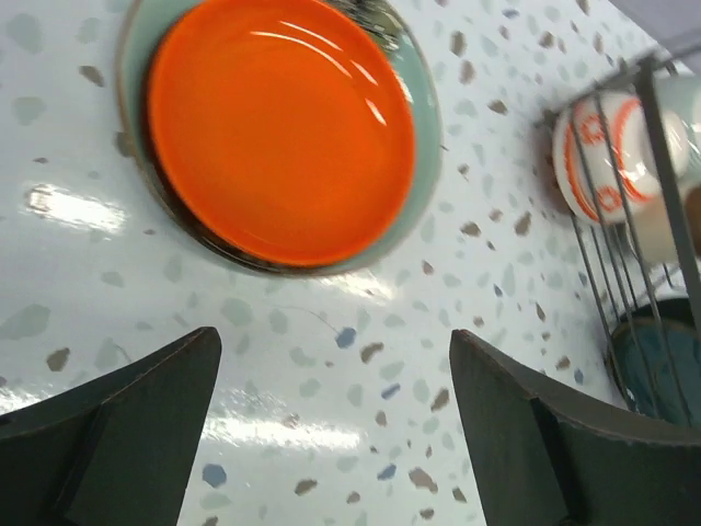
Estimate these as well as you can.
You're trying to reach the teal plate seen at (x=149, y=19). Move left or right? left
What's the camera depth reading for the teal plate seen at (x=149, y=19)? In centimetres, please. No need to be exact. 22 centimetres
